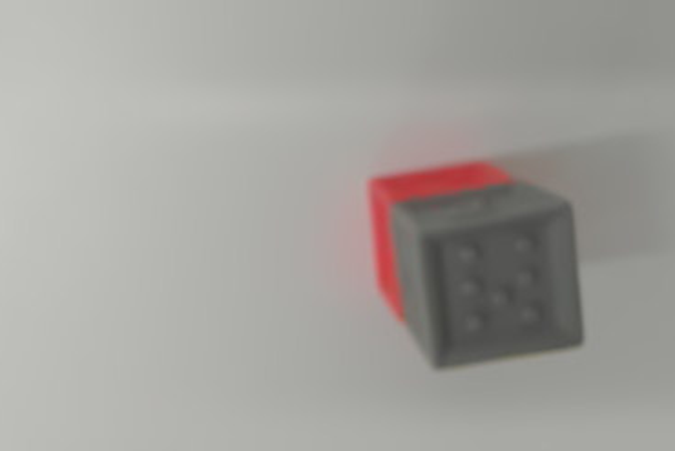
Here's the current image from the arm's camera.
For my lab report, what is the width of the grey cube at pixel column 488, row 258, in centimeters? Best guess: 6.4 centimeters.
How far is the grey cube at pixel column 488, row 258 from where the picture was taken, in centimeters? Somewhere near 32.9 centimeters.
